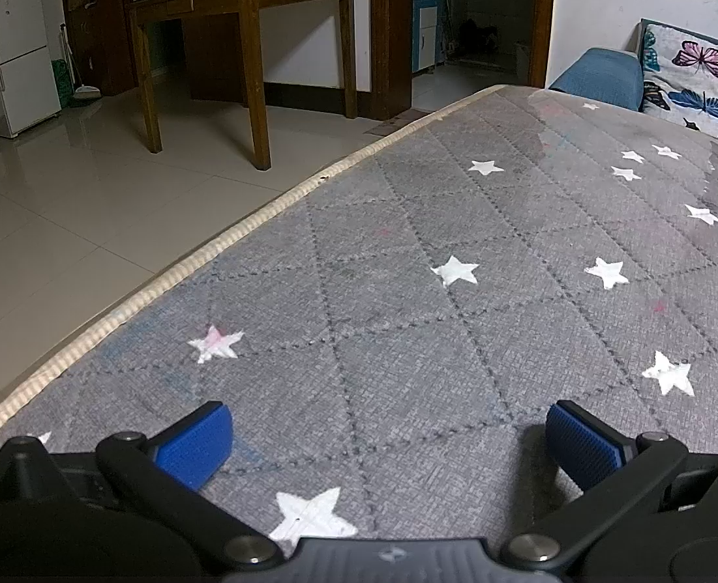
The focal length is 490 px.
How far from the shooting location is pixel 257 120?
1763 mm

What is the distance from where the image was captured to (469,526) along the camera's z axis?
0.407ft

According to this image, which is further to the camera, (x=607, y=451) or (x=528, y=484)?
(x=528, y=484)

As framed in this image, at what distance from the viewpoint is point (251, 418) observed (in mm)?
159

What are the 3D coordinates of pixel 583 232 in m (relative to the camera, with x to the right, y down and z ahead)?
(0.123, -0.033, 0.245)

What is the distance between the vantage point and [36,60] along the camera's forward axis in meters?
2.690

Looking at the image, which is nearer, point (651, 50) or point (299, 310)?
point (299, 310)

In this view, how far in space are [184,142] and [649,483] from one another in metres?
2.477

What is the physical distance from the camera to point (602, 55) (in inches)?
51.68

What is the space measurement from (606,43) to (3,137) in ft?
13.159

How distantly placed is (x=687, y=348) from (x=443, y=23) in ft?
11.446

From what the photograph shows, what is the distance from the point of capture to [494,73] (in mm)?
3071

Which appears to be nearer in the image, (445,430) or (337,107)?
(445,430)

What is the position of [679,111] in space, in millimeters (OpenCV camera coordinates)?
(1054, -607, 1273)

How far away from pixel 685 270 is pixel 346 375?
18.5 cm

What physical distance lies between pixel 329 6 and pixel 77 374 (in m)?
2.385

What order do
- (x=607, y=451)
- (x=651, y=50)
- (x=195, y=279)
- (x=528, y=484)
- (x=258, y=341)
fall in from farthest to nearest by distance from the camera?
(x=651, y=50)
(x=195, y=279)
(x=258, y=341)
(x=528, y=484)
(x=607, y=451)

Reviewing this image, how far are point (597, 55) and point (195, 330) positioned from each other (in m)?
1.581

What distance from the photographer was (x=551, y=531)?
61 millimetres

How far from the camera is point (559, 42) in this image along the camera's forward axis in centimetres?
165.8

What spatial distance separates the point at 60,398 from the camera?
6.54 inches

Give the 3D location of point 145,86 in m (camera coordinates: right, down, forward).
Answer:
(-0.997, -0.935, 1.933)

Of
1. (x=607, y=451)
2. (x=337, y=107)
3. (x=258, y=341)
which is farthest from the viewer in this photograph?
(x=337, y=107)
